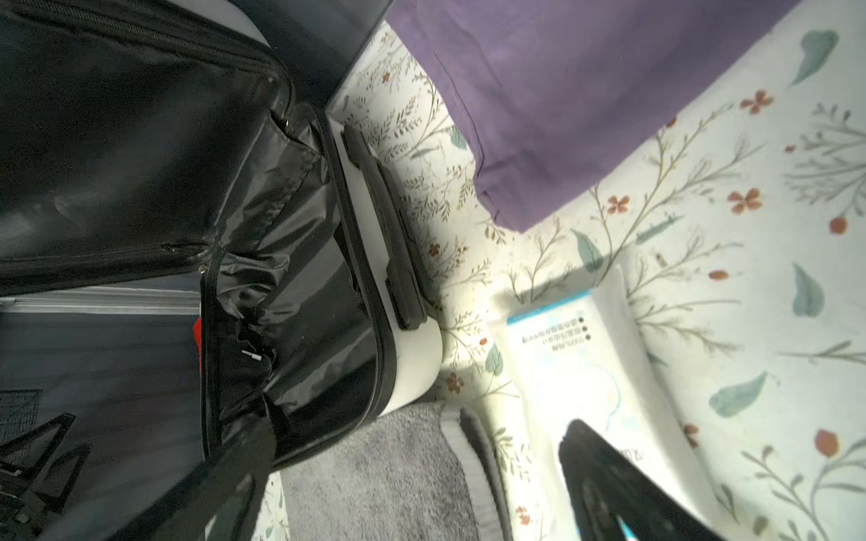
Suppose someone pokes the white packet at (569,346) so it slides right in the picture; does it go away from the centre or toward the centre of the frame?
Away from the centre
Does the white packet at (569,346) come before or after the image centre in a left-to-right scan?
After
